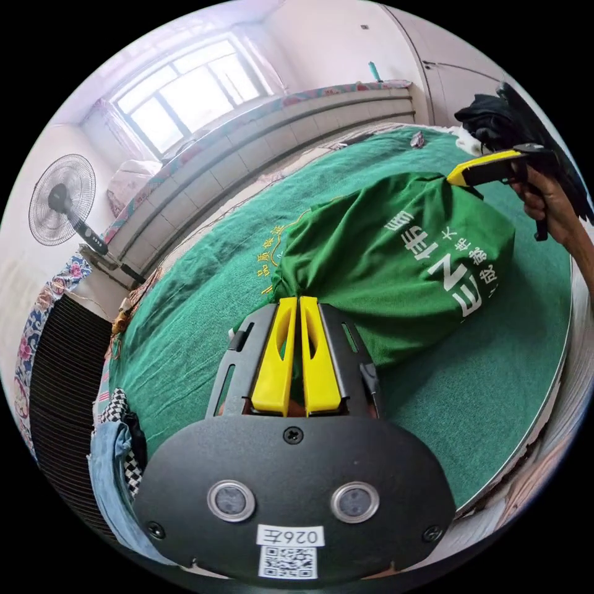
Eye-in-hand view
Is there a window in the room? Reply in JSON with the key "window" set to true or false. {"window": true}
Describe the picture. A fisheye view of a bedroom shows two grippers with yellow jaws, one held by a hand, at a piece of green fabric with white lettering on a green-covered bed.
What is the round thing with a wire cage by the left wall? An electric fan
distance camera the green bed cover at 204,291 Estimated at 15.3 in.
What distance separates the spot at 424,400 from the camera? Around 5.6 in.
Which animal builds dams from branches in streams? The beaver
